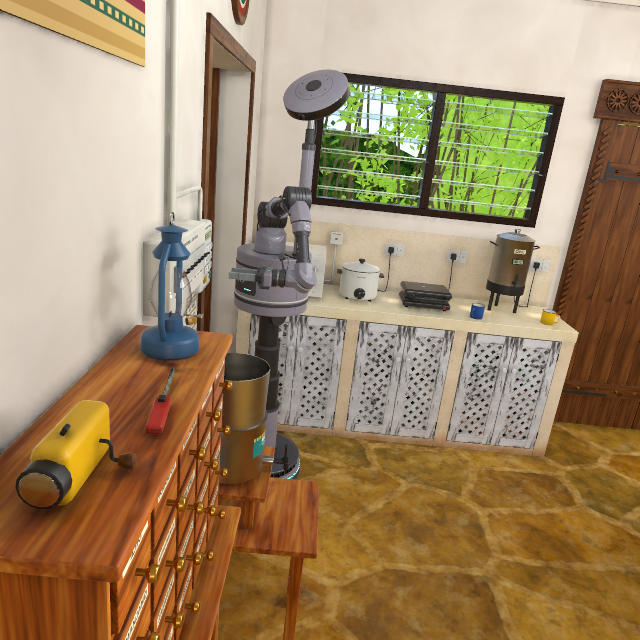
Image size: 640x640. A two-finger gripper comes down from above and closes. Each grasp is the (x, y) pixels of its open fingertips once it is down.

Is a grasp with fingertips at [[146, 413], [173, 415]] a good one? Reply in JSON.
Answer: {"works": true}

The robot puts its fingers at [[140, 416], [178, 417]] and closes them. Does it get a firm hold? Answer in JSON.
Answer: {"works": true}

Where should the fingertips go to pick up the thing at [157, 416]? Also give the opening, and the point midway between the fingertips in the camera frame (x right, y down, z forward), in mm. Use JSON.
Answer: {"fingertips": [[145, 415], [173, 416]], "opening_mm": 47, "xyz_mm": [-278, 167, 925]}

